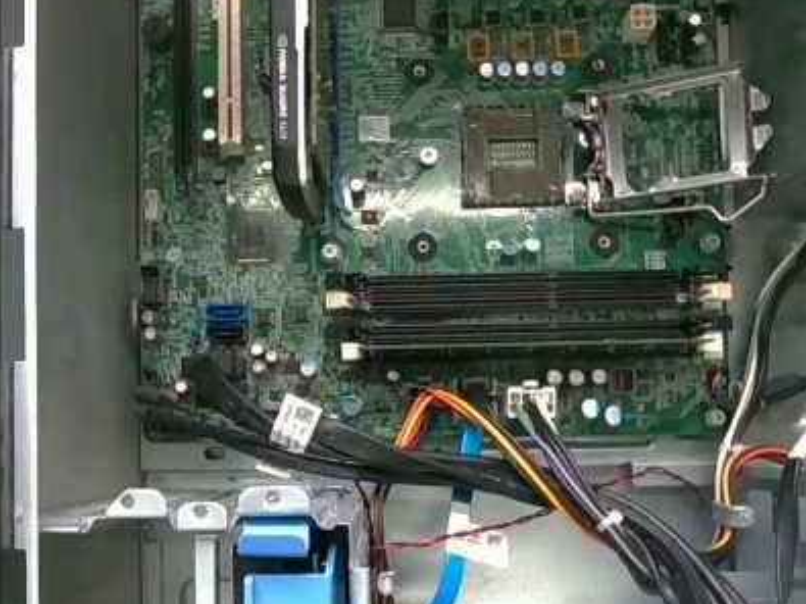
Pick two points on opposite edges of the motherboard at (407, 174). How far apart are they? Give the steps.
Physical span ≈ 24.3 cm
Edge pixels: (139, 174), (743, 174)
Span in pixels = 743 − 139 = 604 px
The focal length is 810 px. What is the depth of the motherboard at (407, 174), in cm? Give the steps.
Distance = focal length × physical span ÷ span in pixels = 810 × 24.3 ÷ 604 = 32.6 cm
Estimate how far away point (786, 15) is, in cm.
29.3
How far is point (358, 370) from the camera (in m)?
0.34
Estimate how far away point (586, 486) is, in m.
0.28
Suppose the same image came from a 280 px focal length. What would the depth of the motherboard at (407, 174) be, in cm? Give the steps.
Distance = focal length × physical span ÷ span in pixels = 280 × 24.3 ÷ 604 = 11.3 cm
